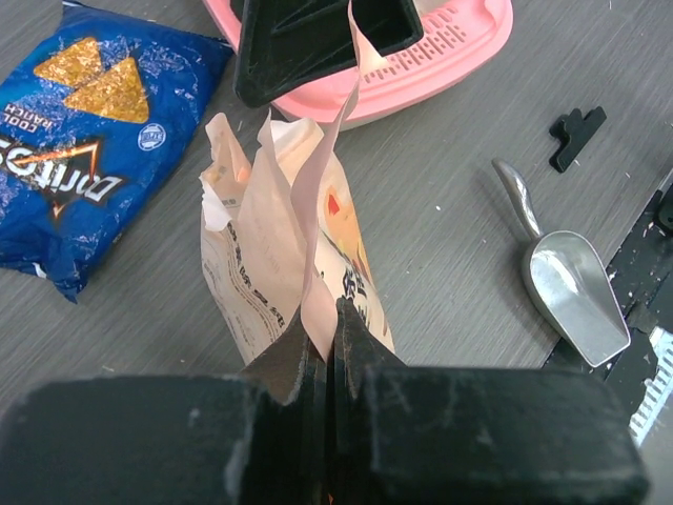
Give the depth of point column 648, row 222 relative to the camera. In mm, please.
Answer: 482
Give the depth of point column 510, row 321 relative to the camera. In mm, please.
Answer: 438
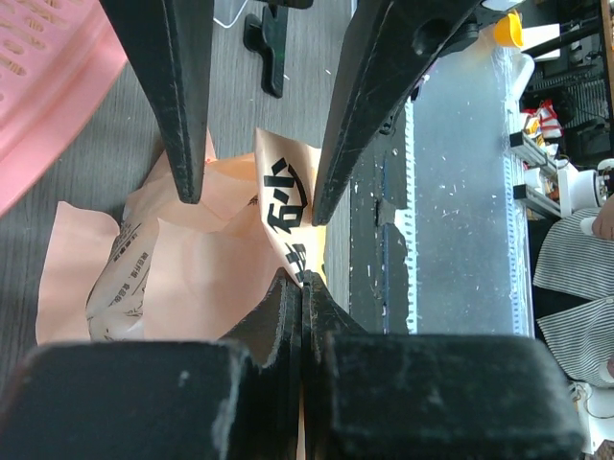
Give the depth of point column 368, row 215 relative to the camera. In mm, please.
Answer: 432
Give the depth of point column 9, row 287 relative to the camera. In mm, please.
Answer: 204
